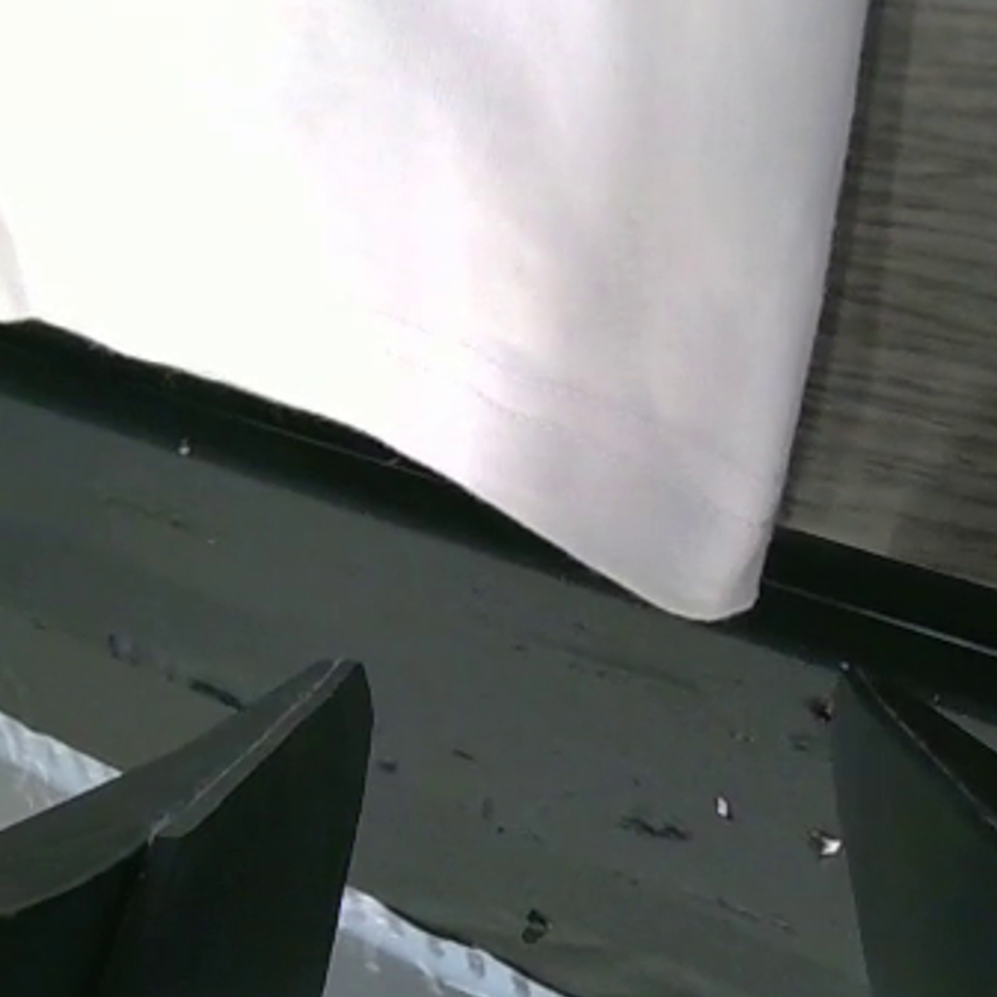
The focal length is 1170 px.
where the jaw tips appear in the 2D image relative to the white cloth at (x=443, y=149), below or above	below
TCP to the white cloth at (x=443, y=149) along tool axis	44 millimeters
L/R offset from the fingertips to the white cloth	left 18 millimeters
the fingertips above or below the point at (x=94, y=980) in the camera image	above
